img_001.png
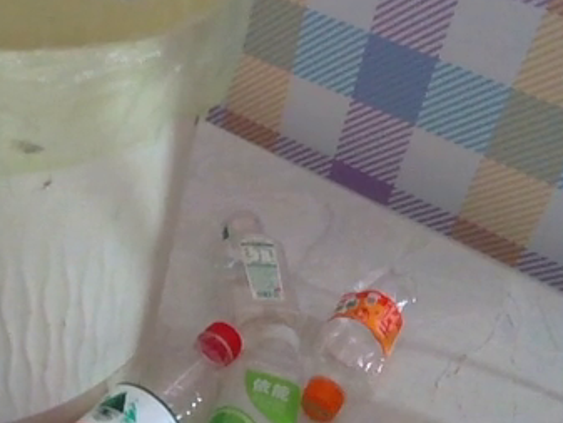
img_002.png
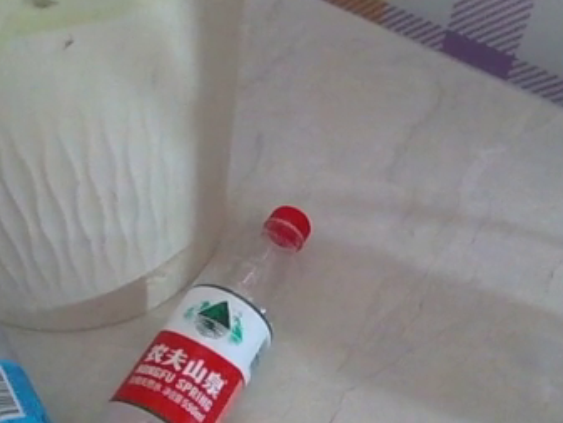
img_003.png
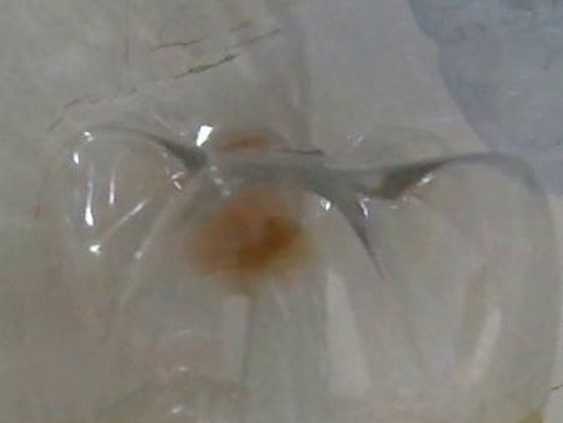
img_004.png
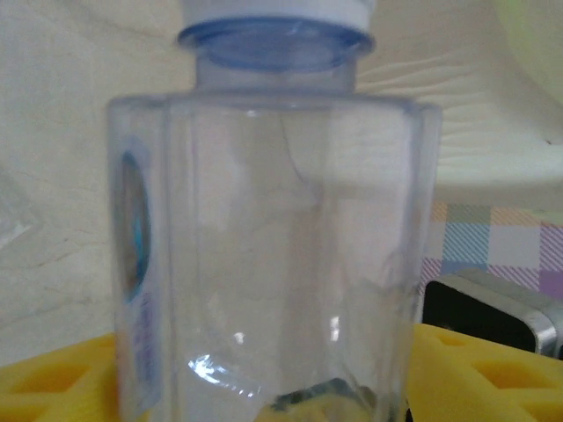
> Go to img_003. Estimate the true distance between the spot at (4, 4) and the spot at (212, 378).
Approx. 2.6 in.
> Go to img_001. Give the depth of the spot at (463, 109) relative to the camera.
Approx. 29.8 in.
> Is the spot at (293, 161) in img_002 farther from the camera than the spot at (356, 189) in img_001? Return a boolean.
False
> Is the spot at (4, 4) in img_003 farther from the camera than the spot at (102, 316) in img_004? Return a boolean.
False
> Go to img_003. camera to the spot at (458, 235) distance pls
Approx. 4.5 in.
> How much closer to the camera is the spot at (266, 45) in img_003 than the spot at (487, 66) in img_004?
5.4 in.
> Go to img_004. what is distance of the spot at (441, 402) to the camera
Approx. 2.8 in.
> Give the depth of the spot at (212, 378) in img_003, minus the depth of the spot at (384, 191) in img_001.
-29.6 in.
